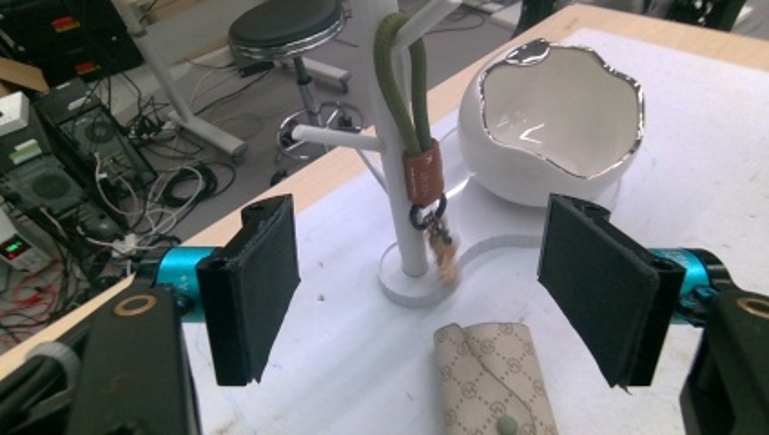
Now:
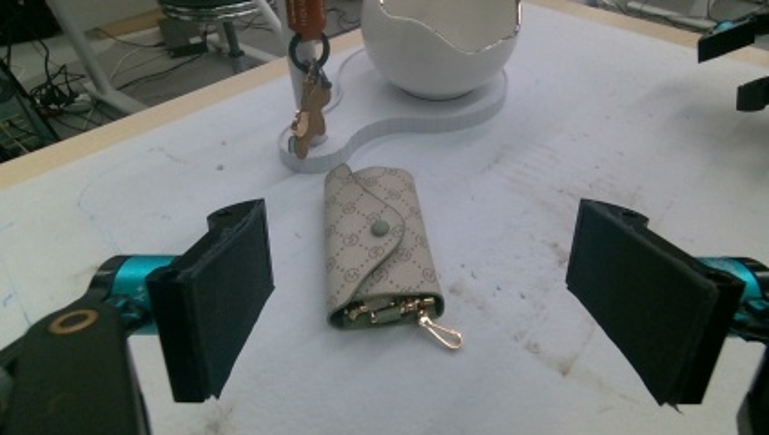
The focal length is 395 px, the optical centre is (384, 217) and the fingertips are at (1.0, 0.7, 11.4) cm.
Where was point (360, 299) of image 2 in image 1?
out of view
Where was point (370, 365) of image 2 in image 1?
out of view
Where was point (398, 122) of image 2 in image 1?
[501, 239]
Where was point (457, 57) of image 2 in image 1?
[571, 181]
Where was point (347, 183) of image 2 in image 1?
[462, 354]
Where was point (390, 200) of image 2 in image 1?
[512, 375]
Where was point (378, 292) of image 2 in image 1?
out of view
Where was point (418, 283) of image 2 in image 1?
out of view
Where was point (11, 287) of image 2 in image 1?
out of view
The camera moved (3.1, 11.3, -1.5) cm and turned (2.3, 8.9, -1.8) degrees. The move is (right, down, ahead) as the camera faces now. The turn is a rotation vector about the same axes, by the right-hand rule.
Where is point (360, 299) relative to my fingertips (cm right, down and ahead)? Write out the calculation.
In image 1: out of view, so can't triangulate
Estimated depth: about 20.1 cm
Right of the camera = (x - centre x) * depth / focal length = (360 - 384) * 20.1 / 395 = -1.2 cm
Down from the camera = (y - centre y) * depth / focal length = (299 - 217) * 20.1 / 395 = 4.2 cm
Offset = (right, down, depth) - fingertips = (-1.2, 4.2, 20.1) - (1.0, 0.7, 11.4) = (-2.2, 3.5, 8.7) cm
Is that point where the fingertips would close? no
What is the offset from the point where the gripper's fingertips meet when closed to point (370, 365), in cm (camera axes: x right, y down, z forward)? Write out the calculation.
In image 1: out of view, so can't triangulate
Estimated depth: about 19.9 cm
Right of the camera = (x - centre x) * depth / focal length = (370 - 384) * 19.9 / 395 = -0.7 cm
Down from the camera = (y - centre y) * depth / focal length = (365 - 217) * 19.9 / 395 = 7.5 cm
Offset = (right, down, depth) - fingertips = (-0.7, 7.5, 19.9) - (1.0, 0.7, 11.4) = (-1.7, 6.8, 8.5) cm
Is that point where the fingertips would close? no
